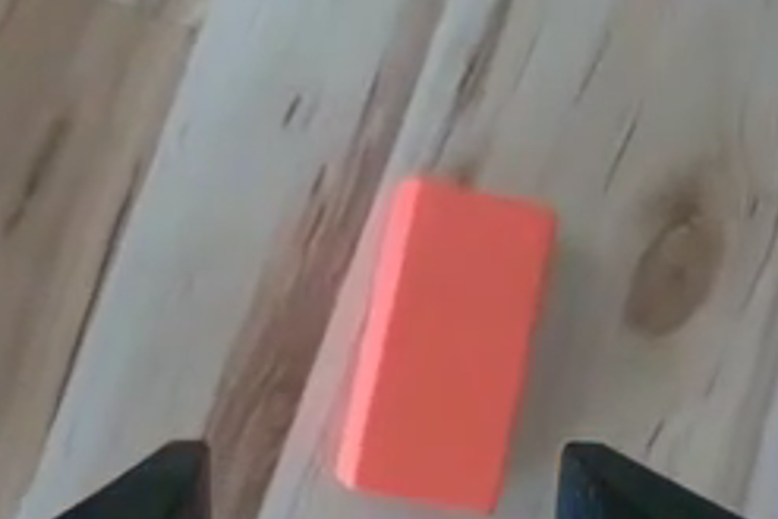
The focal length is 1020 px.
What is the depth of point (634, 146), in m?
0.209
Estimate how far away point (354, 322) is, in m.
0.202
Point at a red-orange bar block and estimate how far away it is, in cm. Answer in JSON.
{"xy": [445, 341], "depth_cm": 19.1}
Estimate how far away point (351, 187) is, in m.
0.202
